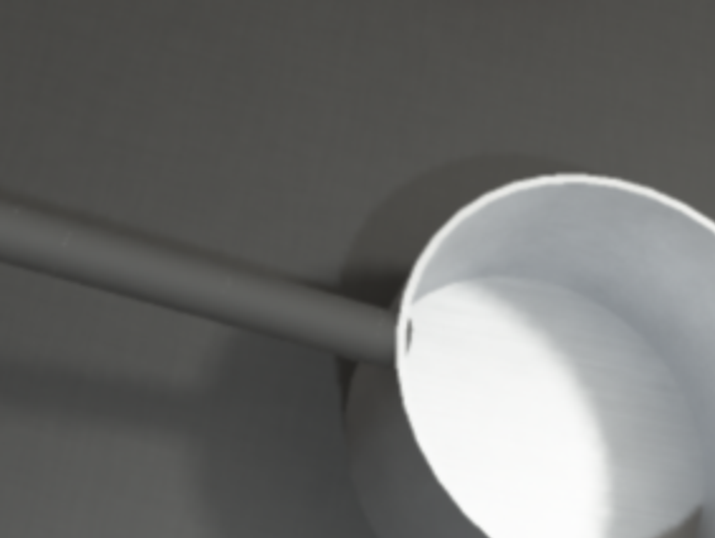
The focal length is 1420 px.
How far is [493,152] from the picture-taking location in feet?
2.309

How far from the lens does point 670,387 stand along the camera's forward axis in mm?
669

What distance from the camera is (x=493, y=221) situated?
0.607 meters

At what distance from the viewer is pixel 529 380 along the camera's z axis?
0.653 m

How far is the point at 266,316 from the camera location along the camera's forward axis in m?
0.528

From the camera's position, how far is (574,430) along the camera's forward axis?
64.9 centimetres

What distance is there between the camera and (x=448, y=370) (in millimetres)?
645

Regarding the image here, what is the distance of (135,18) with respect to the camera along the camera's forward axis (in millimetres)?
686
